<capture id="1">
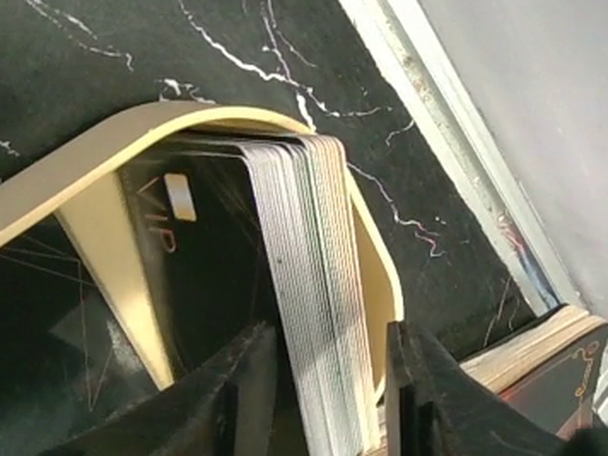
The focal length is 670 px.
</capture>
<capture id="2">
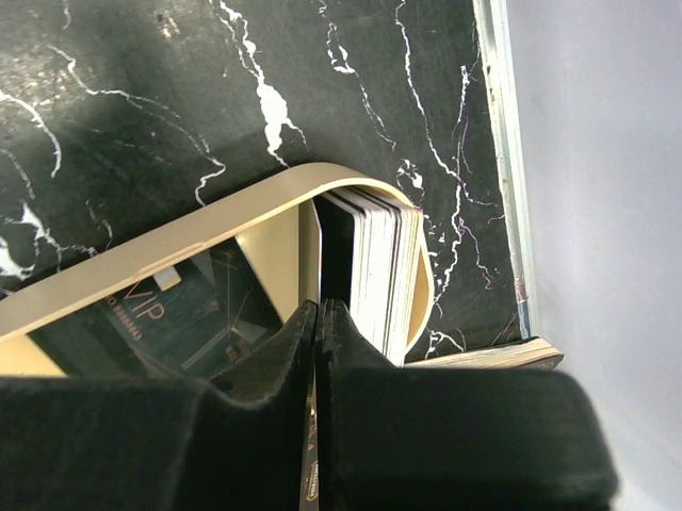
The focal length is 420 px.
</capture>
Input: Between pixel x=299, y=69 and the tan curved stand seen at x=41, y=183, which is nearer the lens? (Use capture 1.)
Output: the tan curved stand seen at x=41, y=183
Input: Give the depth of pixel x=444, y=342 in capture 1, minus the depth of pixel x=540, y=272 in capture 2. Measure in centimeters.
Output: -8.4 centimetres
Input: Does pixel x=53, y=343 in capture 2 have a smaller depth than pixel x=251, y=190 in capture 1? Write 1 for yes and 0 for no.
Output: 0
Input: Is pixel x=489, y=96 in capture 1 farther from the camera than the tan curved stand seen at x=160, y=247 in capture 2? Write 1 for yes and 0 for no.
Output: 1
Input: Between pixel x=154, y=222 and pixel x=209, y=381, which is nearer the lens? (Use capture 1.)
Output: pixel x=209, y=381
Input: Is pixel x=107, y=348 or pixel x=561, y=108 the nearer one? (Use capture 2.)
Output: pixel x=107, y=348
